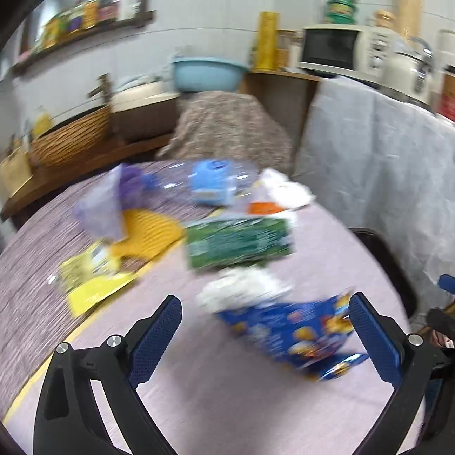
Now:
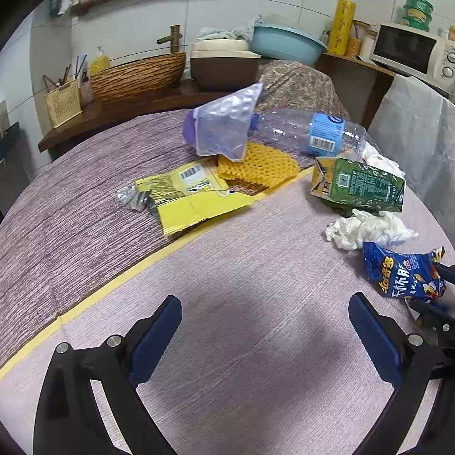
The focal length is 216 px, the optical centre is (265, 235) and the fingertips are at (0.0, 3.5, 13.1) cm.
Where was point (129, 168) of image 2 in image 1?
[59, 250]
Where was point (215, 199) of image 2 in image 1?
[102, 283]
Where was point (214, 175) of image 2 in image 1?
[111, 253]
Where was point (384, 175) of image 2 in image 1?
[253, 224]
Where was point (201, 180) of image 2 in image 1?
[102, 260]
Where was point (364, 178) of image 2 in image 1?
[221, 238]
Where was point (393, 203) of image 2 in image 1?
[277, 249]
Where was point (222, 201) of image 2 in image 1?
[108, 283]
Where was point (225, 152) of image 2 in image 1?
[107, 236]
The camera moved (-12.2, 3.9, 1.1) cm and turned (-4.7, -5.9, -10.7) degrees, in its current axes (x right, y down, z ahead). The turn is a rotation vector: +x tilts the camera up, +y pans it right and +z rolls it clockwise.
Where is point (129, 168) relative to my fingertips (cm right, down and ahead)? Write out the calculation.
Same point in image 1: (59, 250)
Lens distortion: too large to triangulate
Depth by eye ≈ 25.8 cm
Right of the camera ≈ -19.8 cm
Down from the camera ≈ -9.7 cm
Offset = (right, down, depth) - fingertips = (-19.8, -9.7, 25.8) - (0.0, 3.5, 13.1) = (-19.8, -13.2, 12.7) cm
Is that point where the fingertips would close? no
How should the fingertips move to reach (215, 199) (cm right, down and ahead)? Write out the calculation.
Same point in image 1: (102, 283)
Lens distortion: too large to triangulate
Depth by eye ≈ 19.9 cm
Right of the camera ≈ -4.8 cm
Down from the camera ≈ -3.4 cm
Offset = (right, down, depth) - fingertips = (-4.8, -3.4, 19.9) - (0.0, 3.5, 13.1) = (-4.8, -6.9, 6.8) cm
Is that point where the fingertips would close? no
